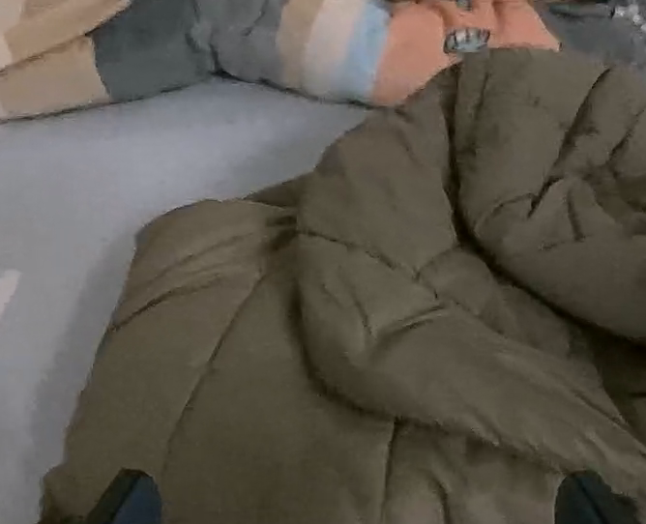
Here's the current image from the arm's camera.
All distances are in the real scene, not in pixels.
> Distance of point (484, 484) relative to point (436, 128)?
about 158 mm
> Does point (20, 334) sit beyond the 100 mm mark from the camera?
yep
> What's the distance from my viewpoint to point (147, 139)?
about 499 mm
> Compare the depth of point (221, 273) and point (441, 464); which is closer to the camera?
point (441, 464)
> Ranking point (484, 484) and point (436, 128) by distance from the camera, which comes out farther?
point (436, 128)
> Give me the range from the camera to point (1, 101).
about 522 mm
> What is the distance between point (441, 464) and point (221, 273), measured point to point?
about 126 mm
